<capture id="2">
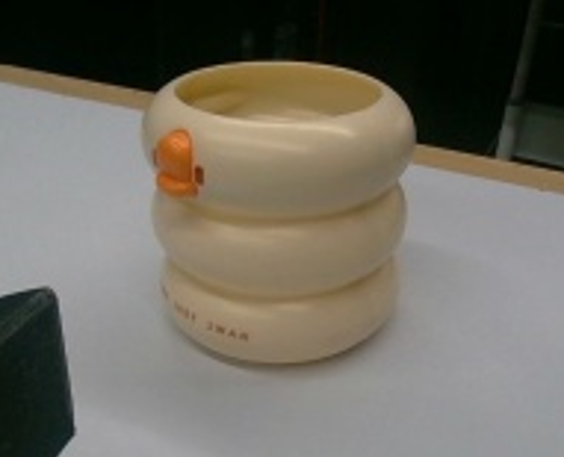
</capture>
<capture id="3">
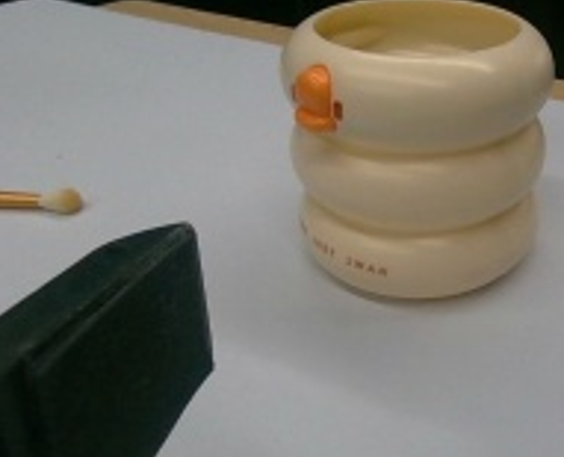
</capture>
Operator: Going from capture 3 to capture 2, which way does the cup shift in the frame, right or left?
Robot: Left
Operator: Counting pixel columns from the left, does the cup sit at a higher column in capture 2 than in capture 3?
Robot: No
